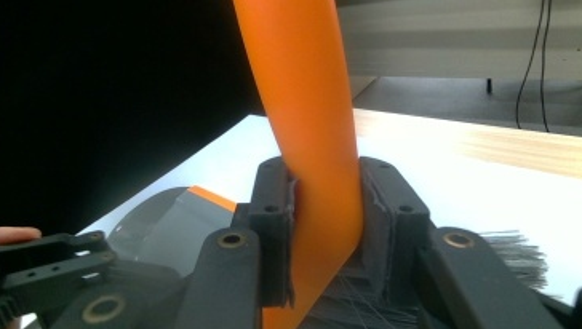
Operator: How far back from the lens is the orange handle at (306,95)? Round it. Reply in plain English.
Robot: 8 cm, roughly.
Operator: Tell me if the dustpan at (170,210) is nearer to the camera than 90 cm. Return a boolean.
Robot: true
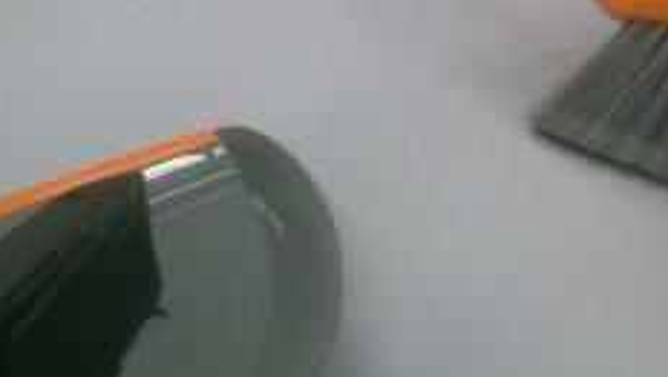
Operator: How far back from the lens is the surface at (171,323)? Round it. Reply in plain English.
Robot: 20 cm, roughly.
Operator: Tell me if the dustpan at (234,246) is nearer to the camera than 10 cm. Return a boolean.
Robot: false
